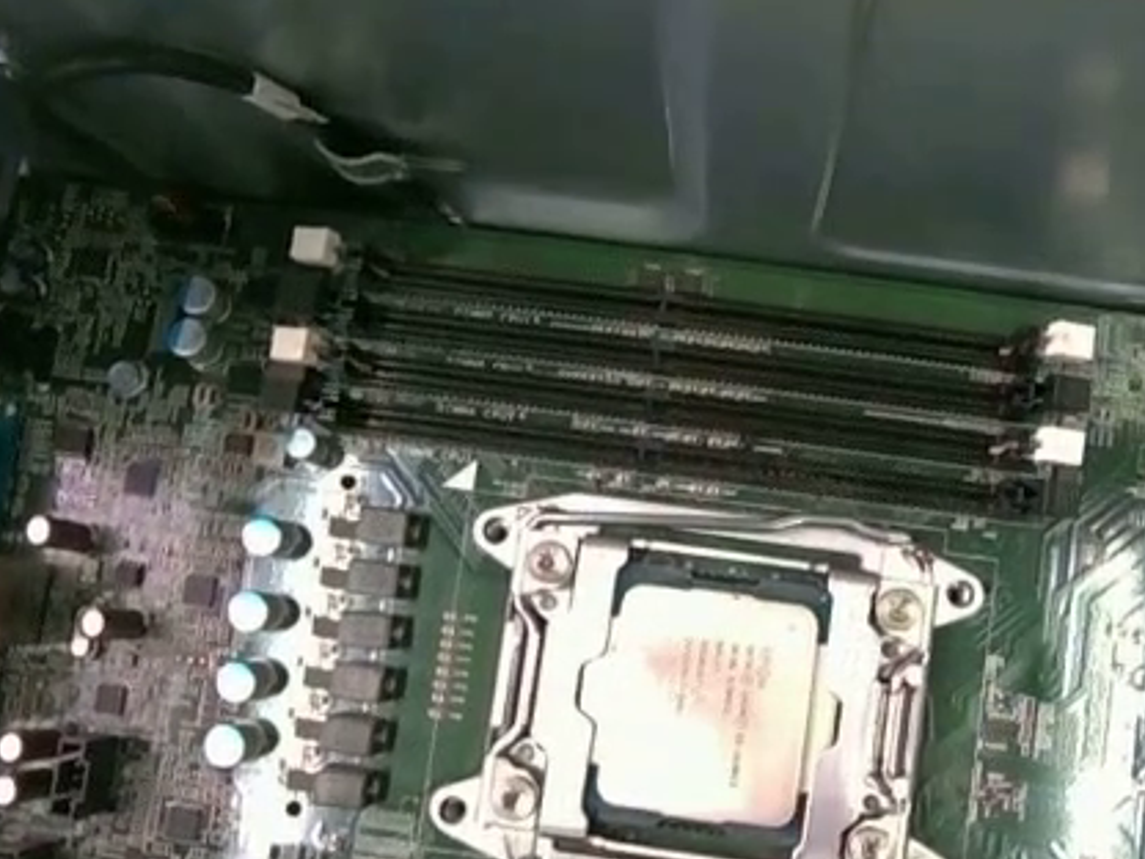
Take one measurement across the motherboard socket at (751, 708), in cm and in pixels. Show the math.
Physical span ~ 8.3 cm
Endpoints: (496, 680), (920, 728)
Span in the image = sqrt((920 - 496)**2 + (728 - 680)**2) = 427 px
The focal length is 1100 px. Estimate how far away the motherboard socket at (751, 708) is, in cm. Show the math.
Depth = focal length * physical span / span in the image = 1100 * 8.3 / 427 = 21.4 cm
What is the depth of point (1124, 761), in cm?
21.7
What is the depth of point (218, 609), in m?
0.22
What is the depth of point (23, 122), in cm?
19.2
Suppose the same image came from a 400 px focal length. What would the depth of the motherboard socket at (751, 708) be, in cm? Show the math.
Depth = focal length * physical span / span in the image = 400 * 8.3 / 427 = 7.8 cm
